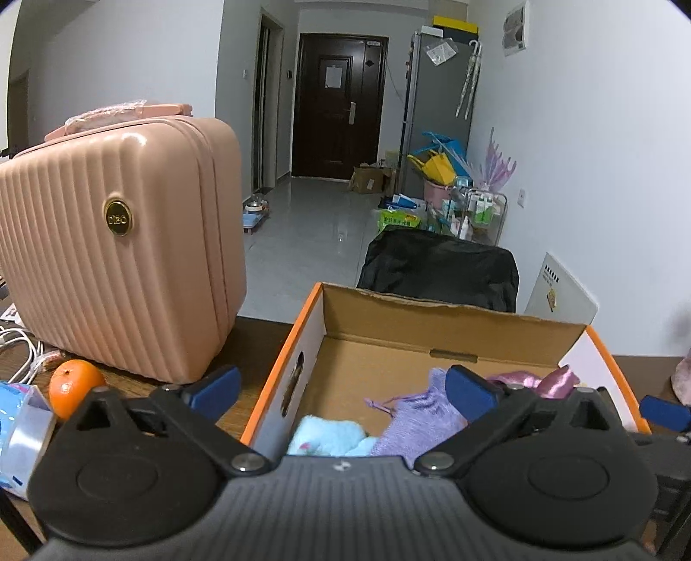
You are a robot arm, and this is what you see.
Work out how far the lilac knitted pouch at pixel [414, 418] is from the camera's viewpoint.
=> approx. 0.214 meters
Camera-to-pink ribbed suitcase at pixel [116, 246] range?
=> approx. 0.189 meters
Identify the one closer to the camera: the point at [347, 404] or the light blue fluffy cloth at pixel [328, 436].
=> the light blue fluffy cloth at pixel [328, 436]
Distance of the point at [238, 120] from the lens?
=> approx. 2.461 meters
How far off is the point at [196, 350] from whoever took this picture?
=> approx. 0.251 meters
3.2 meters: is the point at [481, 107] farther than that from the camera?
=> nope
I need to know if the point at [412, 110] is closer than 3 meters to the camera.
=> yep
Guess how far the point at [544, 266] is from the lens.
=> approx. 1.159 meters
